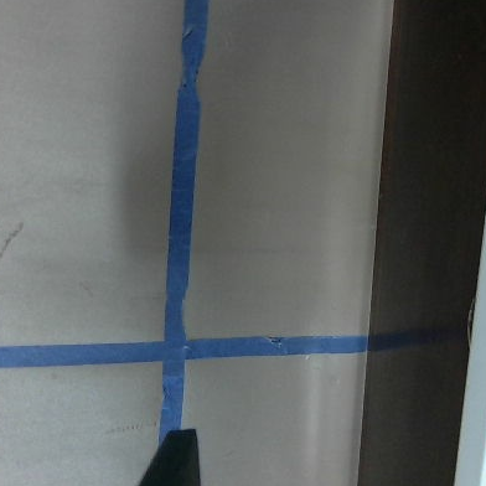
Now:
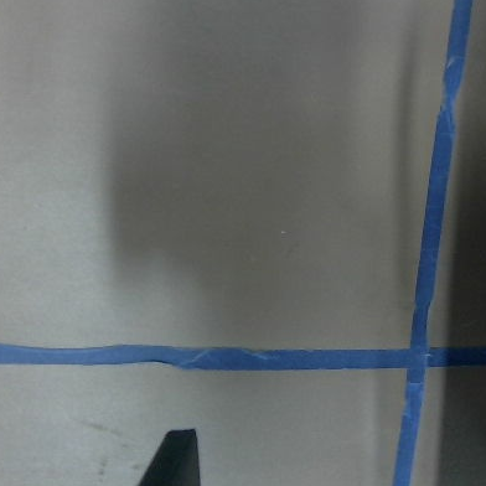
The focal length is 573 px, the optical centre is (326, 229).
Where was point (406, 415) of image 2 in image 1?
[165, 410]
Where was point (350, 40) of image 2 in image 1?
[61, 5]
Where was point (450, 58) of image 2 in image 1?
[188, 26]
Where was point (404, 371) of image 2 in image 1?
[160, 364]
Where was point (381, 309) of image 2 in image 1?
[126, 301]
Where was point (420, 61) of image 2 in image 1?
[152, 29]
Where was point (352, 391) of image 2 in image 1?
[99, 387]
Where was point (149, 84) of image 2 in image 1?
out of view
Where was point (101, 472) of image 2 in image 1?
out of view
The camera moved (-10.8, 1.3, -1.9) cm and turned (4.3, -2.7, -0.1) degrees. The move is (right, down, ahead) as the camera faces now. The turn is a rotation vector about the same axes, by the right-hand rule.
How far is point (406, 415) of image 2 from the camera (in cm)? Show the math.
Match in image 1: (165, 410)
Lens distortion: small
Corrected for the turn = (165, 410) rotated by (-4.3, 2.7, 0.1) degrees = (190, 456)
Shift in x = 190 − 406 = -216 px
Pixels from centre = 190 − 326 = -136 px
Depth = (focal length × move right − pixels from centre × move ahead) ÷ shift = (573 × (-10.8) − (-136) × (-1.9)) ÷ (-216) = (-6188.4 − 258.4) ÷ (-216) = -6446.8 ÷ (-216) = 29.8 cm
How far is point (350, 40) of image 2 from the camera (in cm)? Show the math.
Match in image 1: (61, 5)
Lens distortion: small
Corrected for the turn = (61, 5) rotated by (-4.3, 2.7, 0.1) degrees = (100, 57)
Shift in x = 100 − 350 = -250 px
Pixels from centre = 100 − 326 = -226 px
Depth = (focal length × move right − pixels from centre × move ahead) ÷ shift = (573 × (-10.8) − (-226) × (-1.9)) ÷ (-250) = (-6188.4 − 429.4) ÷ (-250) = -6617.8 ÷ (-250) = 26.5 cm
